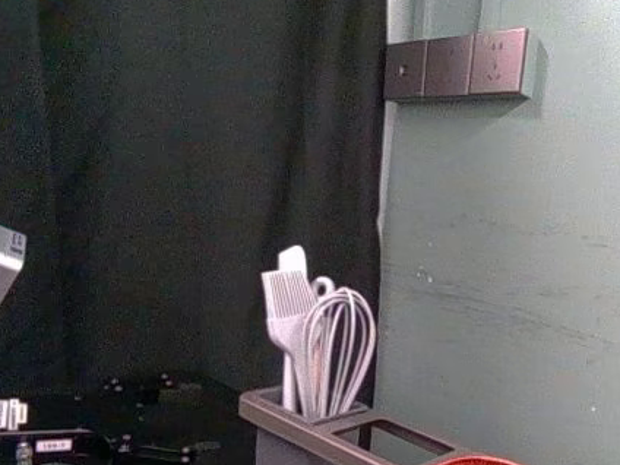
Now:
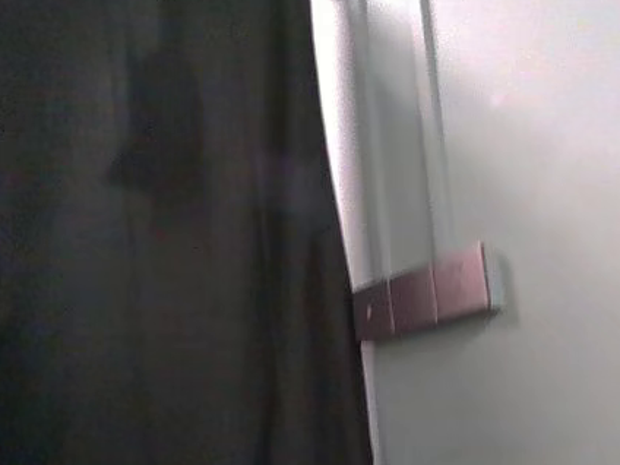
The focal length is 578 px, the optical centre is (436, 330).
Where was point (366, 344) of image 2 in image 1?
[391, 104]
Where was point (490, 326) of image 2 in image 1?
[514, 112]
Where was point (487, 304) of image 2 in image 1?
[517, 91]
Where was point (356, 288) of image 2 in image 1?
[391, 44]
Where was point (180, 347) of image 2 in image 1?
[221, 65]
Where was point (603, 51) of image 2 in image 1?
out of view
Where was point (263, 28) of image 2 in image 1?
out of view
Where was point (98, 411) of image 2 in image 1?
[144, 111]
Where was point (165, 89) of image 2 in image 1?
out of view
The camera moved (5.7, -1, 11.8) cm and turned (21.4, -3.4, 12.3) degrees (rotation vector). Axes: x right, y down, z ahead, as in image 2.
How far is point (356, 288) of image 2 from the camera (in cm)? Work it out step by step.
In image 1: (391, 44)
Lens distortion: small
Without the rotation = (391, 44) rotated by (-21.4, 3.4, -12.3) degrees = (396, 290)
Shift in x = 396 - 356 = 40 px
Pixels from centre = 396 - 436 = -40 px
Depth = (focal length × move right - pixels from centre × move ahead) / shift = (578 × 5.7 - (-40) × 11.8) / 40 = (3294.6 - (-472)) / 40 = 3766.6 / 40 = 94.2 cm
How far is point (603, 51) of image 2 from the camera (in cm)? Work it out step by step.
In image 1: out of view, so can't triangulate
Depth ≈ 70.2 cm
